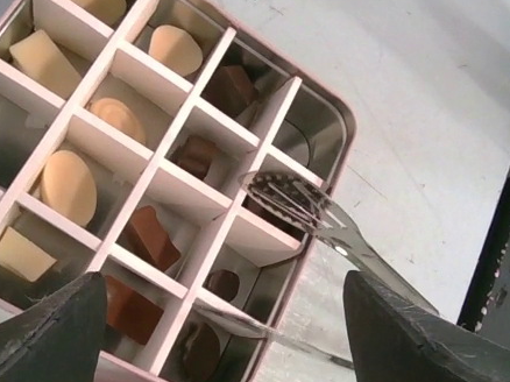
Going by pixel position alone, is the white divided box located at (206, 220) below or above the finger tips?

The white divided box located at (206, 220) appears above the finger tips in the image.

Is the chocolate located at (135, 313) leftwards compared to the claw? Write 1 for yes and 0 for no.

1

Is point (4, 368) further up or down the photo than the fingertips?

Point (4, 368) is further down in the photo.

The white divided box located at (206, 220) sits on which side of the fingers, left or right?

My answer: left.

